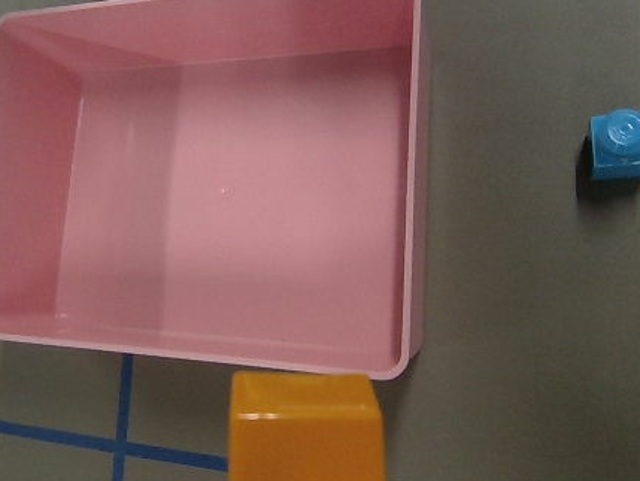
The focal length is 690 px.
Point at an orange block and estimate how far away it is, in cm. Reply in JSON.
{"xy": [308, 453], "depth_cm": 14.0}
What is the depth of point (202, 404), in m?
0.513
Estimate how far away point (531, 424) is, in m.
0.426
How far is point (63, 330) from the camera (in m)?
0.516
